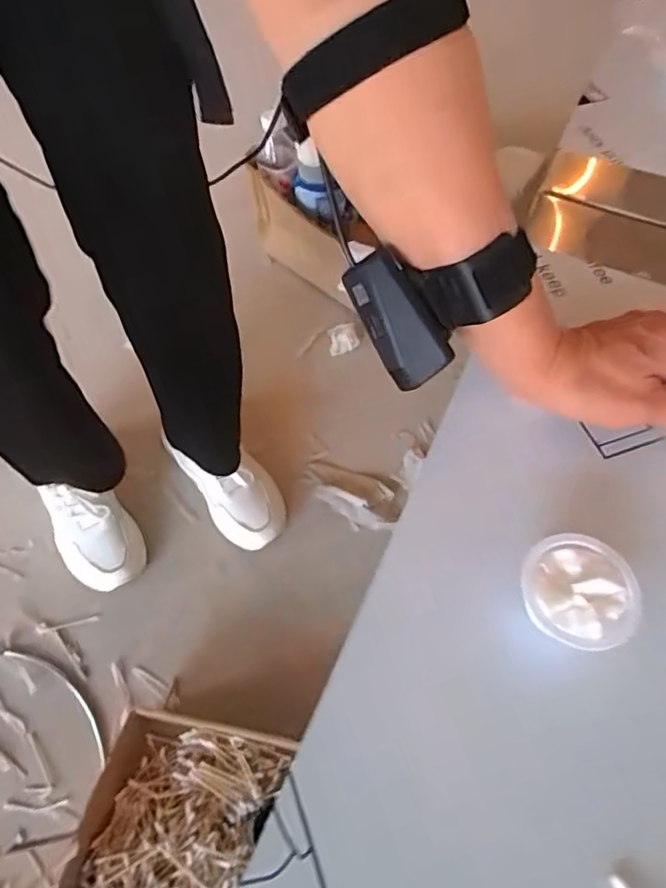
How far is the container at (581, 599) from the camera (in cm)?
28.4
